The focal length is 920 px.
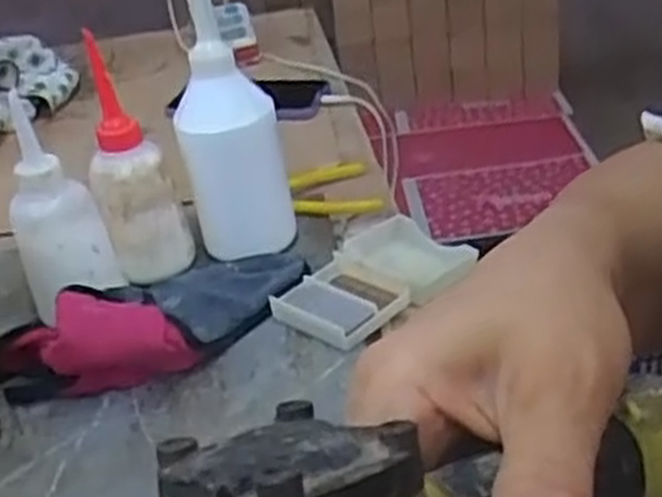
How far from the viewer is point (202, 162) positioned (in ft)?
2.191

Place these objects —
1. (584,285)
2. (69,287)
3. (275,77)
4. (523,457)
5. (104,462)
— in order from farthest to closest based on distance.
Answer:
(275,77) → (69,287) → (104,462) → (584,285) → (523,457)

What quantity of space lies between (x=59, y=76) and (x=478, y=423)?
2.944 feet

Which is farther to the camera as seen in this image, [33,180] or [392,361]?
[33,180]

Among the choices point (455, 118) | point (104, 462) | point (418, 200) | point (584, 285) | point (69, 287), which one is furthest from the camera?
point (455, 118)

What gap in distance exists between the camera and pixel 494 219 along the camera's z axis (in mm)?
1778

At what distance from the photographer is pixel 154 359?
0.561 metres

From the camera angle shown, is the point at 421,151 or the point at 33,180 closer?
the point at 33,180

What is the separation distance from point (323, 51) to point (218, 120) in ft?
1.681

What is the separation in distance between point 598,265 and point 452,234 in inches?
59.63

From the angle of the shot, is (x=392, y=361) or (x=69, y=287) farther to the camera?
(x=69, y=287)

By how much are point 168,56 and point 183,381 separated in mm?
626

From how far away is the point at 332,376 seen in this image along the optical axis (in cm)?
56.2

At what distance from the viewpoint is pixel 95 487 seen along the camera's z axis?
512mm

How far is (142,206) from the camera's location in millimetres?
651

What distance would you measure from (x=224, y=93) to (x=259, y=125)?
3.3 cm

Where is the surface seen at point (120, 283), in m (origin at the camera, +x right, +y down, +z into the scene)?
(-0.142, 0.024, 0.628)

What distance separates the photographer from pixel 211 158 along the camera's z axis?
66.4 cm

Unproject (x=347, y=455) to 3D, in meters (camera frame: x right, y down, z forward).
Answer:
(0.003, 0.040, 0.175)

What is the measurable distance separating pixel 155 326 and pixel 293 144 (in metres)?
0.344

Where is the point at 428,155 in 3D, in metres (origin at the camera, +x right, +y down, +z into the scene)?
(0.208, -0.198, 1.968)

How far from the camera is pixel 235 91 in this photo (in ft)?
2.108

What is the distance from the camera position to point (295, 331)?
60.4 cm
